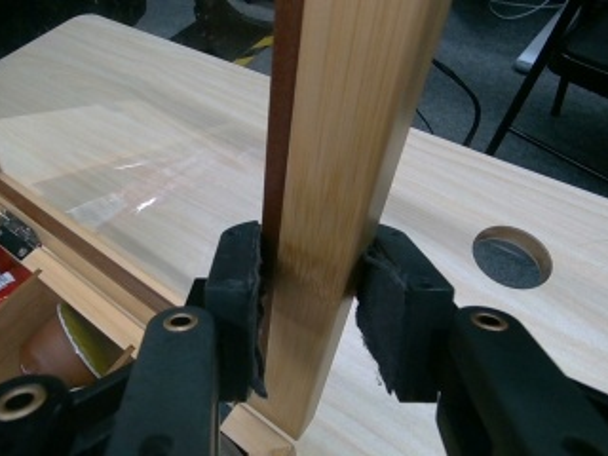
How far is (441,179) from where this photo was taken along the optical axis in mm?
331

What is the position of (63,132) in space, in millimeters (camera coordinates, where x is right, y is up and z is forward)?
(-224, 90, 368)

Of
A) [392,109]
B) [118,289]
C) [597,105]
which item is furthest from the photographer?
[597,105]

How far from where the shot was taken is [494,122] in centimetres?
129.0

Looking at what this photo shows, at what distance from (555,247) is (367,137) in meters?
0.280

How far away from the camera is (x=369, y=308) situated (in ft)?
0.299

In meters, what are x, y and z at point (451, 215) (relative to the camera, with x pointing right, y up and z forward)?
(0.107, 0.009, 0.310)

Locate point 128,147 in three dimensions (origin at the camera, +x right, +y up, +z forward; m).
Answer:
(-0.155, 0.071, 0.354)

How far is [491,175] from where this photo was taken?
33.2 cm

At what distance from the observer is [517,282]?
0.281 metres

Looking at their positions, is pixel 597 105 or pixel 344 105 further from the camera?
pixel 597 105

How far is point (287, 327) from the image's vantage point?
106 millimetres

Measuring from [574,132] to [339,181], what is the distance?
56.71 inches

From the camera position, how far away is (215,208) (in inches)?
12.38

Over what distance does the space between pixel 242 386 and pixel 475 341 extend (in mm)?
41

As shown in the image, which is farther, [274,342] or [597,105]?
[597,105]

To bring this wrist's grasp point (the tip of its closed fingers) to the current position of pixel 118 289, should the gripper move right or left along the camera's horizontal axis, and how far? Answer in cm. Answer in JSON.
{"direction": "left", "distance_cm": 8.4}

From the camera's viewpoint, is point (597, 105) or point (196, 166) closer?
point (196, 166)

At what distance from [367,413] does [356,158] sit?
200mm

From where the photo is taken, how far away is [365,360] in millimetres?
249

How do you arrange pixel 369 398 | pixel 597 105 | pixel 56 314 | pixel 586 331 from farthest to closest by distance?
pixel 597 105
pixel 586 331
pixel 369 398
pixel 56 314

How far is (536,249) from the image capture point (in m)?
0.296

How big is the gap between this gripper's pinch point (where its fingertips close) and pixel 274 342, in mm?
28

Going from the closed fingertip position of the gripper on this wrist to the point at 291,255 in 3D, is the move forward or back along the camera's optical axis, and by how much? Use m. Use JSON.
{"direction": "back", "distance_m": 0.024}

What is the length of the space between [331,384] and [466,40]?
1.604 m

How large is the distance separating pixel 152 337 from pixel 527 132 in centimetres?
140.8

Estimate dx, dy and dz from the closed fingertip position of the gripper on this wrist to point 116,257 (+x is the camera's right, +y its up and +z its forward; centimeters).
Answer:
(-8.6, -0.7, 7.0)
